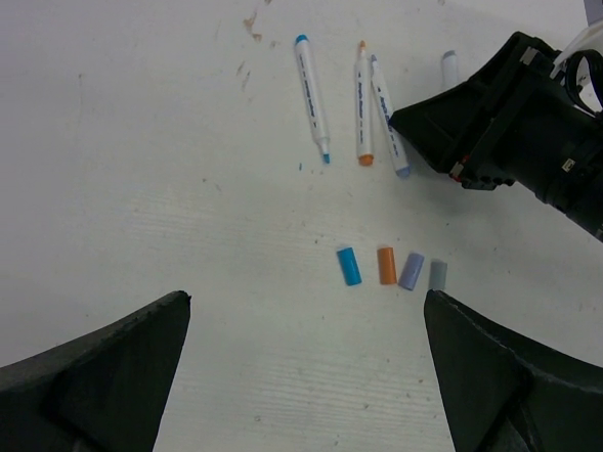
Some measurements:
Q: Tell me the along-axis distance from the gripper's tips to the white pen near [303, 52]. Report lengths in centimeters.
A: 25.8 cm
Q: gripper to the white pen near [303, 52]: go left or go right?
A: left
Q: depth from camera for the blue cap near [346, 256]
Report lengths in centimeters.
A: 32.4 cm
Q: What's the camera's distance to the purple cap near [407, 279], in centimeters?
A: 33.4 cm
Q: left/right distance from the fingertips to the purple cap near [407, 279]
Report lengths in centimeters.
A: 7.1 cm right
